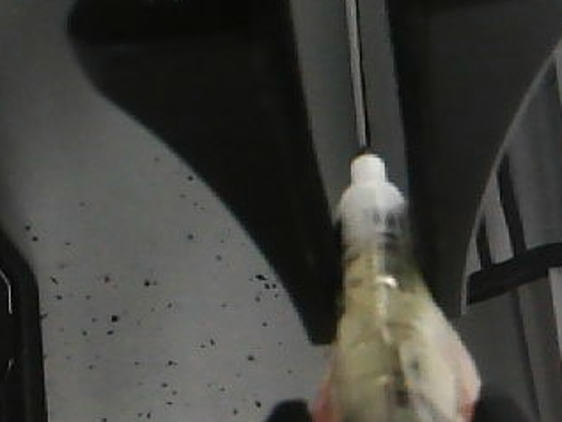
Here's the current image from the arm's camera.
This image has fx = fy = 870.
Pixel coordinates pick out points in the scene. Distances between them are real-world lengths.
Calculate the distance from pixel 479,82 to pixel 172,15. Roughly 1.5 inches.
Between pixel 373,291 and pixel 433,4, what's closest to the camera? Pixel 433,4.
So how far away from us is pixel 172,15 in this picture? Roughly 3.7 inches.
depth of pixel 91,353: Roughly 42.1 inches.
